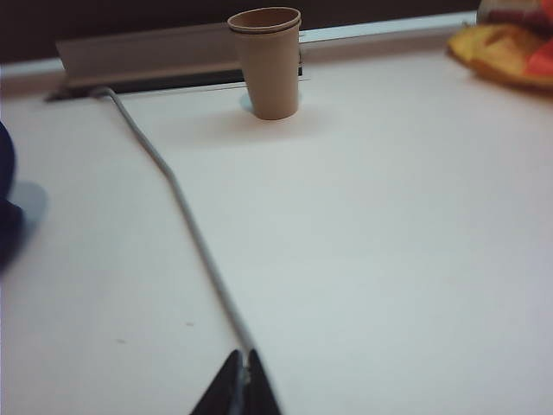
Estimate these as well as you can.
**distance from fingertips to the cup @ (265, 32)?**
around 34.3 cm

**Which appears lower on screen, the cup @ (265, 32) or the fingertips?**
the fingertips

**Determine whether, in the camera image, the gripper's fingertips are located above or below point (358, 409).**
above

